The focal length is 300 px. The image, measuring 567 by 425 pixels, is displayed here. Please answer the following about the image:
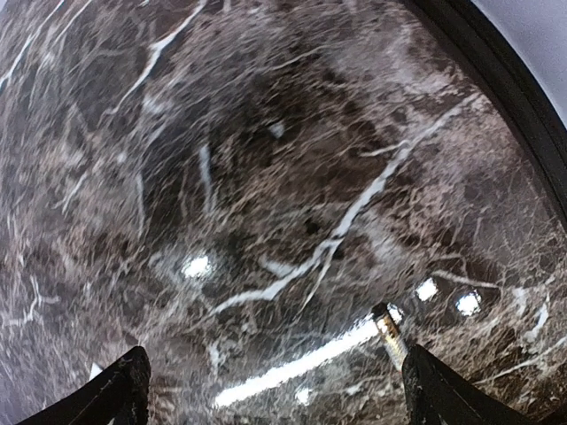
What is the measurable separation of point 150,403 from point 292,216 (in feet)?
0.699

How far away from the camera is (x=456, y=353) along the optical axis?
14.7 cm

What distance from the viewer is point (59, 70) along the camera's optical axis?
200 millimetres

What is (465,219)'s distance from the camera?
0.455 feet

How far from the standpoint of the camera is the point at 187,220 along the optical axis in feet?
0.592

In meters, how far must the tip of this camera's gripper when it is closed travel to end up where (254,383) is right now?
0.112

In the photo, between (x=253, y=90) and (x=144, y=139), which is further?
(x=144, y=139)

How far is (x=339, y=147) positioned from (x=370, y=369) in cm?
13.2

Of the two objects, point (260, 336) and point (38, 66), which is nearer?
point (260, 336)

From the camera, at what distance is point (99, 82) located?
0.618 feet

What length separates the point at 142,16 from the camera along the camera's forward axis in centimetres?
17.3

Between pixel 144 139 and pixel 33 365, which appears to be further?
pixel 33 365

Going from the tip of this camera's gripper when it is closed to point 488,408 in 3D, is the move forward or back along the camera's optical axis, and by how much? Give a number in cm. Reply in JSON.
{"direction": "back", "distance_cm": 4.3}

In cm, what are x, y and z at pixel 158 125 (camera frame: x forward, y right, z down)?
(17.8, -7.5, -5.6)

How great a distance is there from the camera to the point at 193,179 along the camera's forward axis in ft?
0.578

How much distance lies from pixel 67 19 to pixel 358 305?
33.2 centimetres

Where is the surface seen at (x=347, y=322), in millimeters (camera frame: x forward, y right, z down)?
(163, 41, 63)

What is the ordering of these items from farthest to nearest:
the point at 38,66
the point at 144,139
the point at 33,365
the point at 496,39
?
the point at 33,365 > the point at 38,66 > the point at 144,139 > the point at 496,39

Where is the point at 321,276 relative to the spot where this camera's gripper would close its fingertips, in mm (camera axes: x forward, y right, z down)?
(70, 25, -17)

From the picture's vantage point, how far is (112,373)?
72mm

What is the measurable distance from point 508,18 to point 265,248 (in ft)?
0.694

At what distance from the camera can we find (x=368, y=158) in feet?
0.488

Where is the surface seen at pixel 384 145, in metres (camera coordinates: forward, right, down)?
(0.146, 0.056, -0.035)

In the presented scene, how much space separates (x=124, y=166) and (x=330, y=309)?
16.2 cm

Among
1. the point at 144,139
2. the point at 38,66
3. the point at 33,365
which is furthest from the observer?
the point at 33,365

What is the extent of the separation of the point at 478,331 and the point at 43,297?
37.1cm

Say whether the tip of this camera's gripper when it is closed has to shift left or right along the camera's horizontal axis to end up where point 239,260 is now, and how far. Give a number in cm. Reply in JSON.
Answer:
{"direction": "left", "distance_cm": 2.1}
